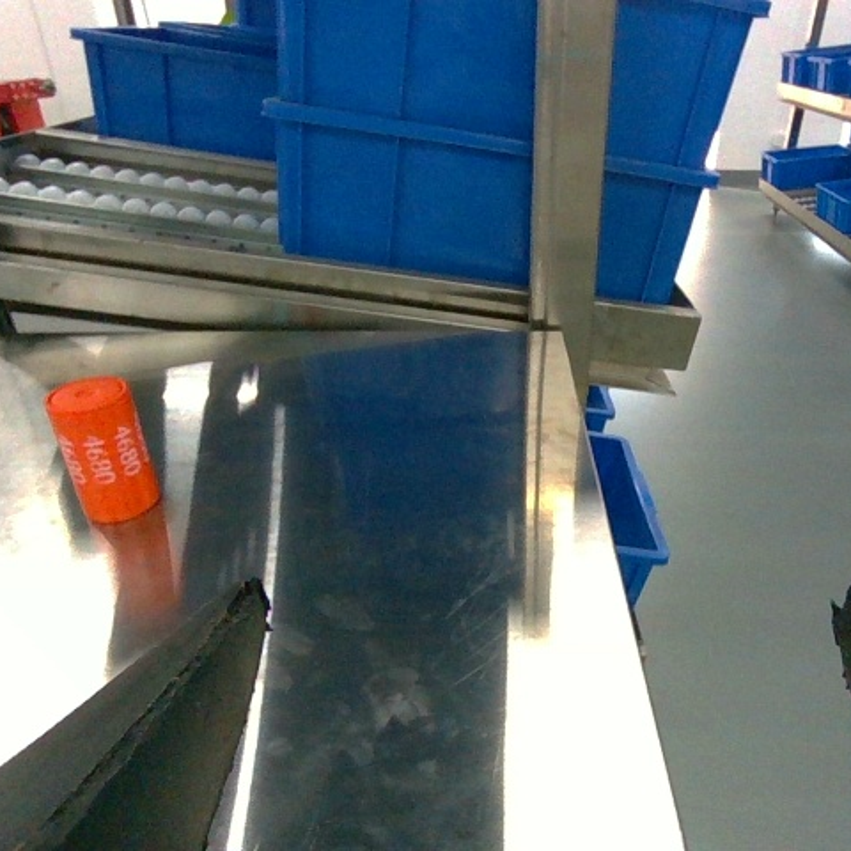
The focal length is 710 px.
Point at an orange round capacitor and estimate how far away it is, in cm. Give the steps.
Pixel: (91, 412)
Edge pixels: (81, 380), (127, 518)
Size in pixels = √((127 - 81)² + (518 - 380)²) = 145 px
Actual size ≈ 9.2 cm
Distance from the camera = focal length · actual size / size in pixels = 710 · 9.2 / 145 = 45.0 cm
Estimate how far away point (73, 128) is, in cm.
117.8
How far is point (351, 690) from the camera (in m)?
0.344
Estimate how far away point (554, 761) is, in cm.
31.1
